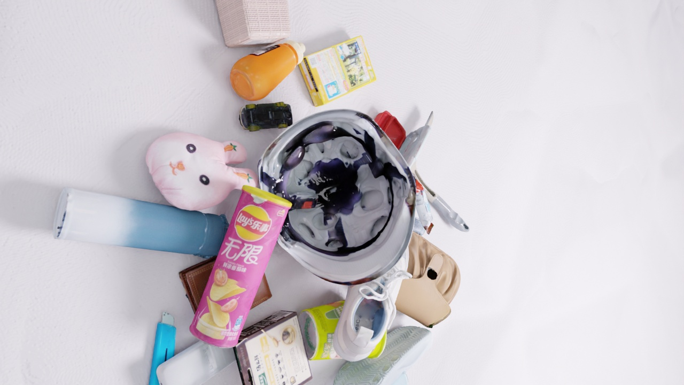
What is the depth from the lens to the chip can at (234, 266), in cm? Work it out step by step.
Edges: (268, 192), (209, 344)
True size parallel to the image plane ≈ 22.3 cm
Apparent size = √((268 - 209)² + (344 - 192)²) = 163 px
Focal length ≈ 490 px
Depth = focal length · true size / apparent size = 490 · 22.3 / 163 = 67.0 cm
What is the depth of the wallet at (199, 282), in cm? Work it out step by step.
Edges: (183, 286), (267, 280)
True size parallel to the image plane ≈ 12.6 cm
Apparent size = √((267 - 183)² + (286 - 280)²) = 84 px
Depth = focal length · true size / apparent size = 490 · 12.6 / 84 = 73.5 cm
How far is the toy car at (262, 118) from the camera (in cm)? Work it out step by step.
Edges: (238, 119), (292, 114)
True size parallel to the image plane ≈ 8.5 cm
Apparent size = √((292 - 238)² + (119 - 114)²) = 54 px
Depth = focal length · true size / apparent size = 490 · 8.5 / 54 = 77.1 cm
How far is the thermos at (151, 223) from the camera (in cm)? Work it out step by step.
Edges: (56, 212), (224, 236)
True size parallel to the image plane ≈ 22.5 cm
Apparent size = √((224 - 56)² + (236 - 212)²) = 170 px
Depth = focal length · true size / apparent size = 490 · 22.5 / 170 = 64.9 cm
